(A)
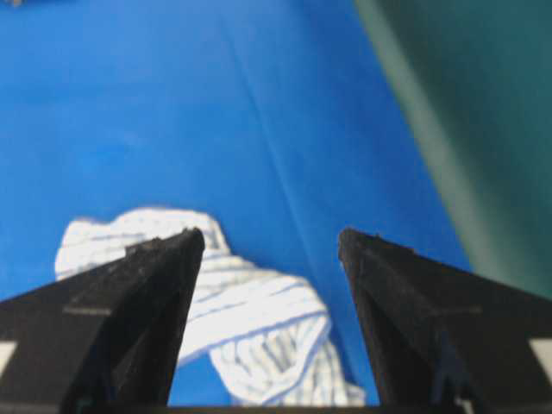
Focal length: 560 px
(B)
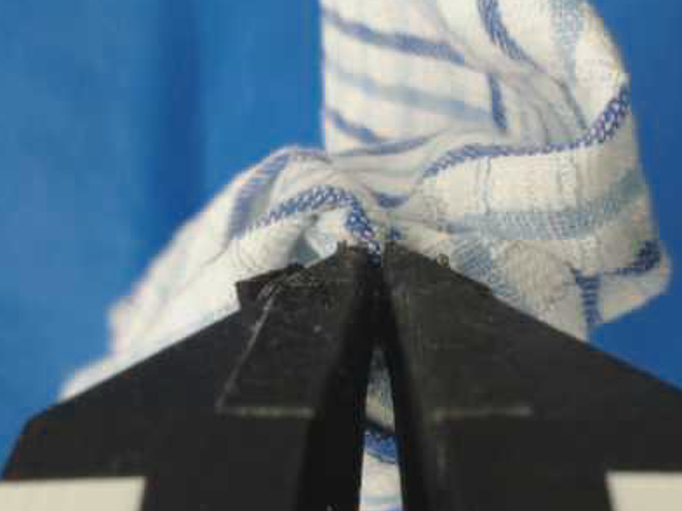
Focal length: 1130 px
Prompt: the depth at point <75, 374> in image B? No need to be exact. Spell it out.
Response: Forty centimetres.

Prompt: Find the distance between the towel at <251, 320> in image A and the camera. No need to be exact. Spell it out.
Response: Forty-six centimetres.

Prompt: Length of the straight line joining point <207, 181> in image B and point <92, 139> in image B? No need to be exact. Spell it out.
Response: Five centimetres.

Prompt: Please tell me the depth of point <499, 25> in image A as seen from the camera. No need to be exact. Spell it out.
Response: Forty-nine centimetres.

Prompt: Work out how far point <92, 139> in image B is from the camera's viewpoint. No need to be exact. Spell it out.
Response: Forty-two centimetres.

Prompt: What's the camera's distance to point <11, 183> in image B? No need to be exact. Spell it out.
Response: Forty-two centimetres.

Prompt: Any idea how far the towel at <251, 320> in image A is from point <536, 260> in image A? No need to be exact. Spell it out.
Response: Twenty-seven centimetres.

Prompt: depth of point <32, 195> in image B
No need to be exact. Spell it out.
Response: Forty-one centimetres.

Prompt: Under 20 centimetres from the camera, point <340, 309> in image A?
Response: No.

